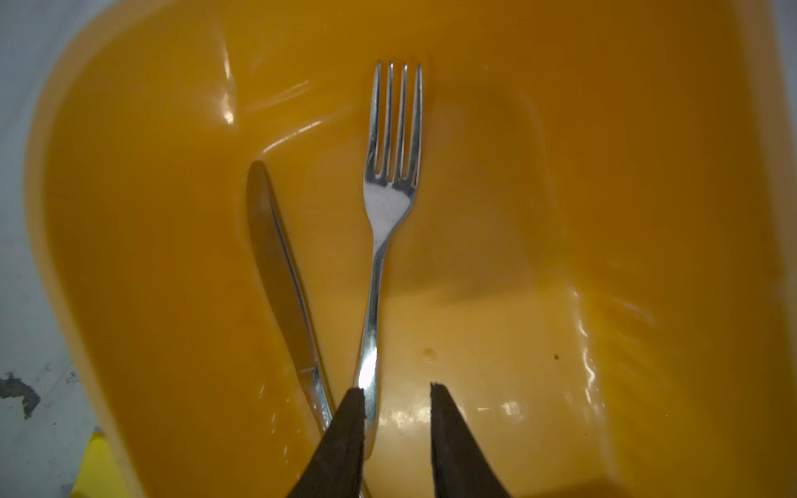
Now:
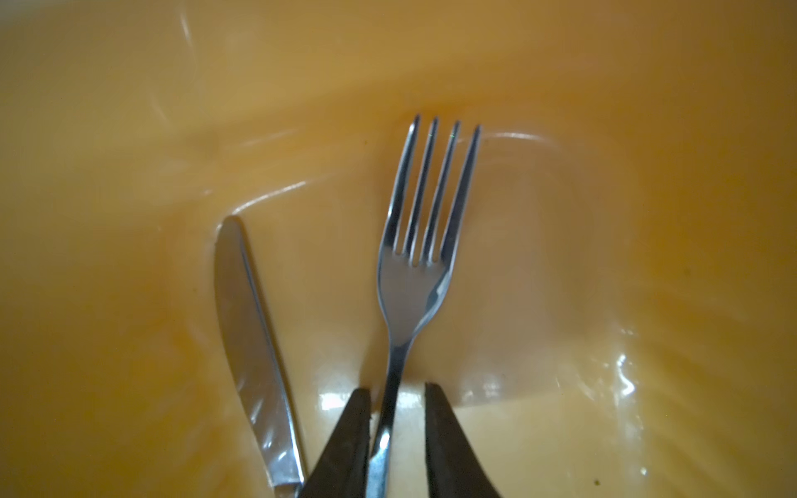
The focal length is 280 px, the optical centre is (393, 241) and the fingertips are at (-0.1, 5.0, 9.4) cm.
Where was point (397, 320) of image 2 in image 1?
[378, 224]
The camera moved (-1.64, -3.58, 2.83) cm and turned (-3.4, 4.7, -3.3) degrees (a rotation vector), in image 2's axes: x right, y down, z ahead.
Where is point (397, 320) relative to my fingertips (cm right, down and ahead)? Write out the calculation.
Match in image 1: (378, 224)
Lens distortion: small
With the camera's turn undone = (378, 224) rotated by (3.4, -4.7, 3.3) degrees = (356, 206)
Disparity in y = 206 - 320 = -114 px
Pixels from centre = 206 - 241 = -35 px
Depth = (focal length × move down - pixels from centre × move ahead) / disparity = (280 × (-3.58) - (-35) × 2.83) / (-114) = (-1002.4 - (-99.05)) / (-114) = -903.35 / (-114) = 7.9 cm
Right of the camera = (x - centre x) × depth / focal length = (397 - 393) × 7.9 / 280 = 0.1 cm
Down from the camera = (y - centre y) × depth / focal length = (320 - 241) × 7.9 / 280 = 2.2 cm
Offset = (right, down, depth) - fingertips = (0.1, 2.2, 7.9) - (-0.1, 5.0, 9.4) = (0.2, -2.8, -1.5) cm
Between the fingers? no
